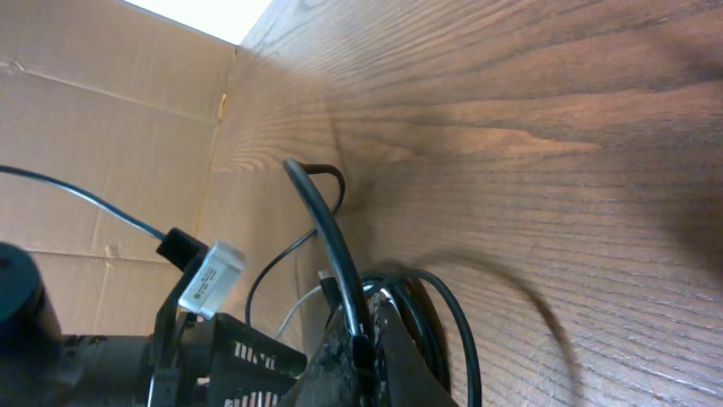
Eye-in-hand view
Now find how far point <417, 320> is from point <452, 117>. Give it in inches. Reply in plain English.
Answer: Measured in 3D, the distance from point <452, 117> to point <417, 320> is 4.7 in.
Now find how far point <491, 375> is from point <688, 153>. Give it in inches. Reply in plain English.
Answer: Measured in 3D, the distance from point <688, 153> to point <491, 375> is 4.5 in.
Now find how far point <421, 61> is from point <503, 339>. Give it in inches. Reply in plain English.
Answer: Measured in 3D, the distance from point <503, 339> to point <421, 61> is 7.3 in.
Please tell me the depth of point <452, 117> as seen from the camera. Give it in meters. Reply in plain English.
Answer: Point <452, 117> has a depth from the camera of 0.218 m.
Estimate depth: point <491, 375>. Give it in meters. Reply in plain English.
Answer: In camera coordinates, point <491, 375> has a depth of 0.163 m.
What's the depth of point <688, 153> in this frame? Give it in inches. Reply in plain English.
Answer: From where the picture was taken, point <688, 153> is about 4.7 in away.
